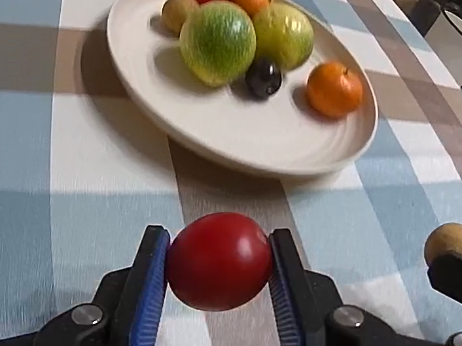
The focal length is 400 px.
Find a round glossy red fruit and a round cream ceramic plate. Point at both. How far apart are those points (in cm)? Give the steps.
Round glossy red fruit: pixel (220, 269), depth ≈ 10.5 cm
Round cream ceramic plate: pixel (282, 144), depth ≈ 25.3 cm
Difference across the image ≈ 5.0 cm
Depth difference = 25.3 − 10.5 = 14.8 cm
Total distance = √(difference across the image² + depth difference²) = √(5.0² + 14.8²) = 15.6 cm
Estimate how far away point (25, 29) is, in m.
0.242
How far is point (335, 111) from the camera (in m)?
0.273
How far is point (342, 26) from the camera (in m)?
0.407
